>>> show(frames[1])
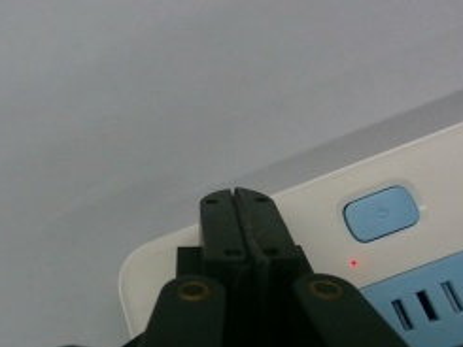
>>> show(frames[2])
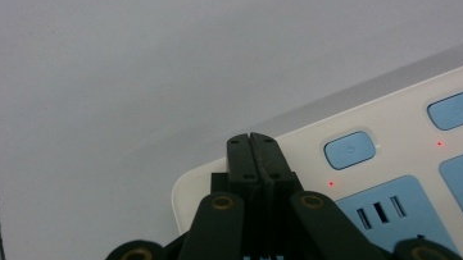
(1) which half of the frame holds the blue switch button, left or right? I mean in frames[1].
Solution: right
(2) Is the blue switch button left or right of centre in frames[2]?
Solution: right
